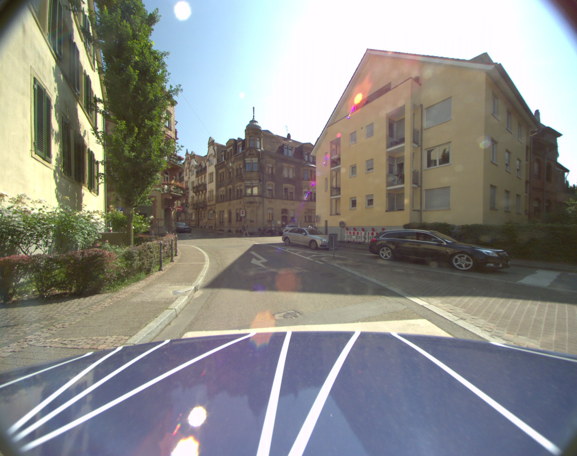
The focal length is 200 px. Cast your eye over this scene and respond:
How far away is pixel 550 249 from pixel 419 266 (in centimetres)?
560

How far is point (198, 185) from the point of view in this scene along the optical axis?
43010 mm

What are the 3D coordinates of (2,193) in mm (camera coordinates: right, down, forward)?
(-5688, -734, 4010)

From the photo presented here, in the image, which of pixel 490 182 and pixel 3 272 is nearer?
pixel 3 272

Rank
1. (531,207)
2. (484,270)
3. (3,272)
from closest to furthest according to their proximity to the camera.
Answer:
1. (3,272)
2. (484,270)
3. (531,207)

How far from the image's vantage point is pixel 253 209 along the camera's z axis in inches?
1121

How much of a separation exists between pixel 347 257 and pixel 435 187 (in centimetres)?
804

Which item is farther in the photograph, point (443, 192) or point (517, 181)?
point (517, 181)

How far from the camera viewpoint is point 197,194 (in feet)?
142

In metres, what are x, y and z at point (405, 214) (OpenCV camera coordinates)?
(7.77, -1.09, 13.60)

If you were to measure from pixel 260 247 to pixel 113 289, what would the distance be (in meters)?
10.7

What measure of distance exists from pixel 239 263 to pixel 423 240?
7913mm

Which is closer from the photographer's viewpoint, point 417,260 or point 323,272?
point 323,272

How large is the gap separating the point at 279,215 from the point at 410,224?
65.8ft

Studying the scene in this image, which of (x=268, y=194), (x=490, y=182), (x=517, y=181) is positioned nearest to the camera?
(x=490, y=182)

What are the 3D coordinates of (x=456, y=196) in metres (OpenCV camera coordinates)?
(10.14, -2.08, 12.34)

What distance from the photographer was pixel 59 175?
21.5 ft

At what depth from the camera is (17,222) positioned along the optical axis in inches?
146

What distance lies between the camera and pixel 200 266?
25.1 feet

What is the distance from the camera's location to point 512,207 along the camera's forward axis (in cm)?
1481

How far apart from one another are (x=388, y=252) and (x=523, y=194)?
57.1 feet

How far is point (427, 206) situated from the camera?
13.7m

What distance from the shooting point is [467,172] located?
39.0ft
